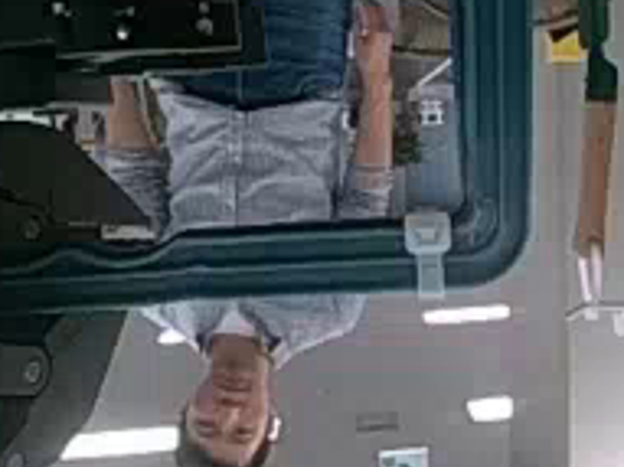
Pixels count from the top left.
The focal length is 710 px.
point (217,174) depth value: 1.37 m.
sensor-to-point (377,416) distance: 2.95 m.
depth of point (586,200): 0.38 m.
